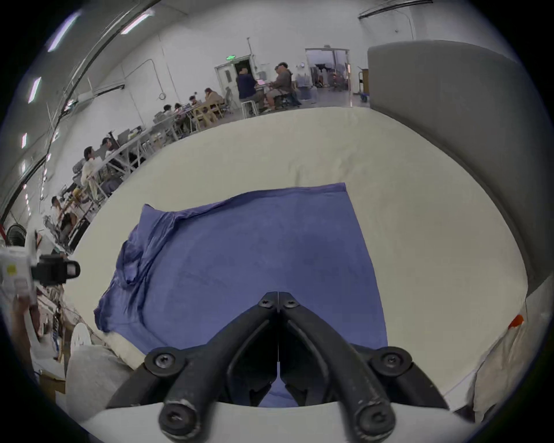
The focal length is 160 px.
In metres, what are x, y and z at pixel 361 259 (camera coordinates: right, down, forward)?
(0.129, 0.058, 0.226)

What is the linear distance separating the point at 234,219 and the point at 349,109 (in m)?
1.11

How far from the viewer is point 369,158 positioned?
0.41 meters

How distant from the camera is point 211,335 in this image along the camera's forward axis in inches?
7.36

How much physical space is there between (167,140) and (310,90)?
4.86 m

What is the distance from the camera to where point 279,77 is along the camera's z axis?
9.482 ft

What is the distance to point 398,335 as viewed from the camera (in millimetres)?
141

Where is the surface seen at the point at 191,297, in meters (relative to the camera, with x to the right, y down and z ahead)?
(-0.141, 0.126, 0.229)

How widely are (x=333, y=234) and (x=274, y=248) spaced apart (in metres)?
0.10

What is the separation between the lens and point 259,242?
11.10 inches

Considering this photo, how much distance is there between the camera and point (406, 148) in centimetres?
43.0

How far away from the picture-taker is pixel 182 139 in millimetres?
1167

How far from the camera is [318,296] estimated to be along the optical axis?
20.4 centimetres

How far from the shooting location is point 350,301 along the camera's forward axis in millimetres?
190

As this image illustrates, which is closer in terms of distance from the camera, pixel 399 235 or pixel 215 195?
pixel 399 235

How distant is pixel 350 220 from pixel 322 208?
0.06 meters

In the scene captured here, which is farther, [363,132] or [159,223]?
[363,132]

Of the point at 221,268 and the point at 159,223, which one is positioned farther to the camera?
the point at 159,223

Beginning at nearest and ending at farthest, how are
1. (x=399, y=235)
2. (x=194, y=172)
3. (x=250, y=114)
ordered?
(x=399, y=235) < (x=194, y=172) < (x=250, y=114)

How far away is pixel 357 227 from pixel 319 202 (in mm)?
93

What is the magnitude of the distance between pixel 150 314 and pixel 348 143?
0.72 meters

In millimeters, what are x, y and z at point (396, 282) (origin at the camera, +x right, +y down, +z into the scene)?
(175, 90, 189)

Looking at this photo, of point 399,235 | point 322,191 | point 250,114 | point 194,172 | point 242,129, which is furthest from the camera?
point 250,114
